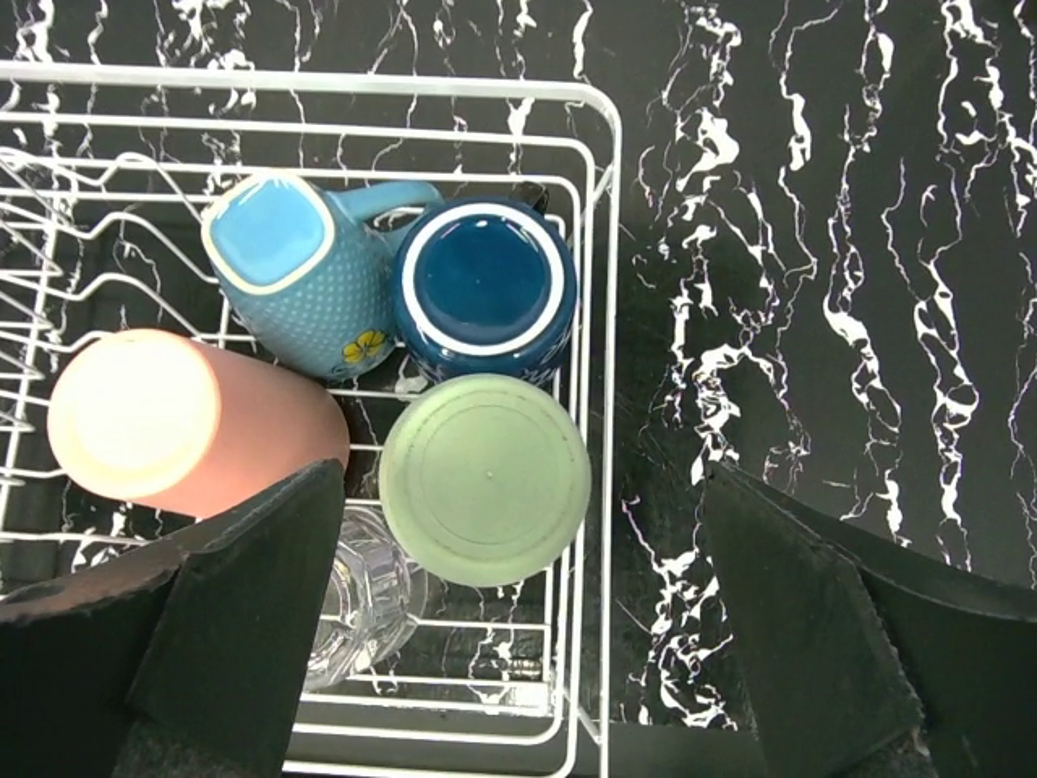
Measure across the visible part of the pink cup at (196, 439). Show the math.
Real size ≈ 6.3 cm
Endpoints: (180, 513), (217, 349)
Apparent size = √((217 − 180)² + (513 − 349)²) = 168 px
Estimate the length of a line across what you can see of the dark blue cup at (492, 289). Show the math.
Real size ≈ 7.9 cm
Endpoints: (394, 286), (576, 292)
Apparent size = √((576 − 394)² + (292 − 286)²) = 182 px
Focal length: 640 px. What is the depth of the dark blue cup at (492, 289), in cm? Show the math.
Depth = focal length × real size / apparent size = 640 × 7.9 / 182 = 27.8 cm
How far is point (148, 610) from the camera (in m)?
0.07
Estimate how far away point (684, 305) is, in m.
0.38
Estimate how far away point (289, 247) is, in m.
0.26
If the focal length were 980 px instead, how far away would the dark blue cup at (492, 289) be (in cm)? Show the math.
Depth = focal length × real size / apparent size = 980 × 7.9 / 182 = 42.5 cm
